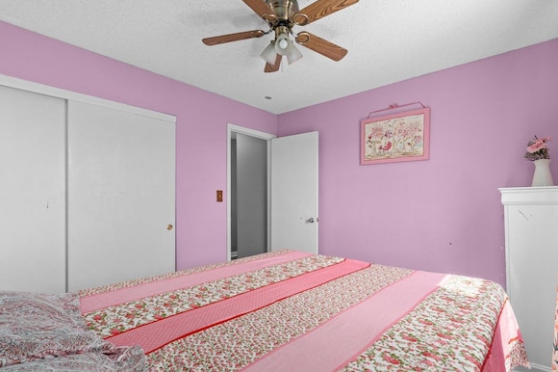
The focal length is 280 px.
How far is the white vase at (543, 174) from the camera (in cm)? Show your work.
Edges: (542, 159), (542, 186)
True size ≈ 19.9 cm
Size in pixels = 186 - 159 = 27 px
Distance from the camera = focal length * true size / size in pixels = 280 * 19.9 / 27 = 206.4 cm
